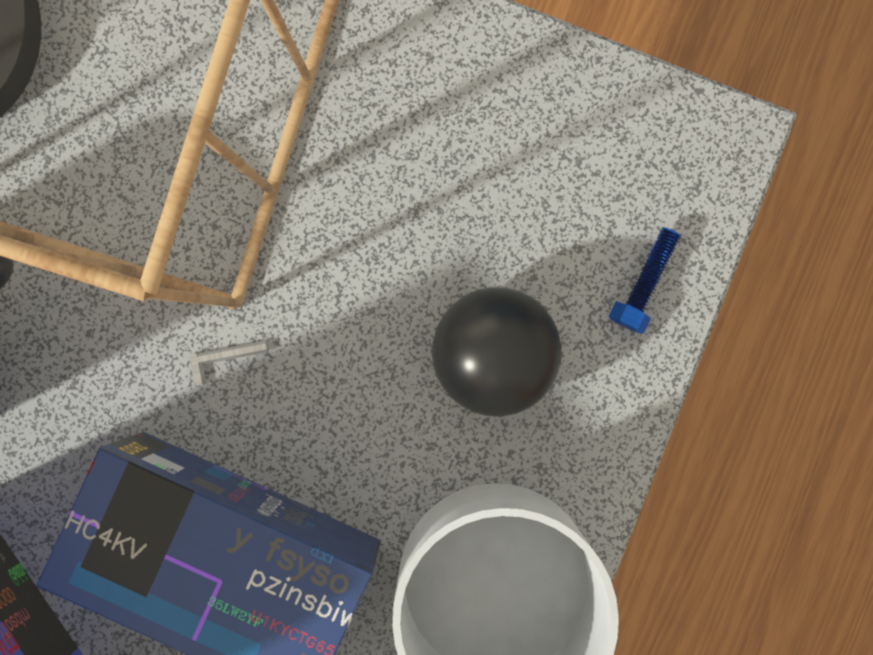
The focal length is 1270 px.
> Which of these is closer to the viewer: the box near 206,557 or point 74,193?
The box near 206,557.
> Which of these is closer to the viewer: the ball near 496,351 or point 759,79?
The ball near 496,351.
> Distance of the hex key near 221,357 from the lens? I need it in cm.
58.1 cm.
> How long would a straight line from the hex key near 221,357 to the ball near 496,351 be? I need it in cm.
13.4 cm.
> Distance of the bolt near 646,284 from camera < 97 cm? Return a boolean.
True
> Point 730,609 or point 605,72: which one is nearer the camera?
Point 605,72.
